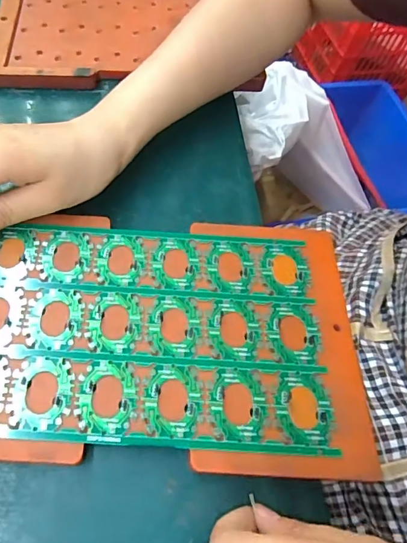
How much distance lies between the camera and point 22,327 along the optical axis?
244 millimetres

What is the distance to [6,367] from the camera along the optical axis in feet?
0.77

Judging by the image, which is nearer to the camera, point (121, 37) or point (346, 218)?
point (121, 37)

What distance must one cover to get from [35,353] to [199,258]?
11.1 cm

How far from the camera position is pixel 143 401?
0.787ft

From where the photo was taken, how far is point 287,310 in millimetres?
274

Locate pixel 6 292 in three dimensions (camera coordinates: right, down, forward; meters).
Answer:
(-0.117, 0.012, 0.251)

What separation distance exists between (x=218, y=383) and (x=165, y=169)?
6.23 inches

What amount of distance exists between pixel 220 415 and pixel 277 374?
0.128ft

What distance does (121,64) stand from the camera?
35.0 centimetres

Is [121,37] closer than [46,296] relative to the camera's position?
No

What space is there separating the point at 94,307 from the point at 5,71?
0.22 metres

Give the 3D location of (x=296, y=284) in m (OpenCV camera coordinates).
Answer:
(0.055, 0.006, 0.281)

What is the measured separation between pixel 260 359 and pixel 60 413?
0.11m

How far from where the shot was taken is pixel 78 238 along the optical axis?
272mm

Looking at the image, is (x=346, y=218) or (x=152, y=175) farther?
(x=346, y=218)

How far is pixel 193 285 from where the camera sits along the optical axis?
0.889 feet

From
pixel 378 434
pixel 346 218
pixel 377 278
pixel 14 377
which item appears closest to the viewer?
pixel 14 377

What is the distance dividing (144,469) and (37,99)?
279 millimetres

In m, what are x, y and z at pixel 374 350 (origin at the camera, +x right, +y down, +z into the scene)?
(0.117, 0.051, 0.336)

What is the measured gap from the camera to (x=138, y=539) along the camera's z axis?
0.755 feet

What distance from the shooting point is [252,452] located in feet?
0.78

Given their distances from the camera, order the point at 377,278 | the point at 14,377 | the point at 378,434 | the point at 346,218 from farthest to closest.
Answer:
the point at 346,218 → the point at 377,278 → the point at 378,434 → the point at 14,377
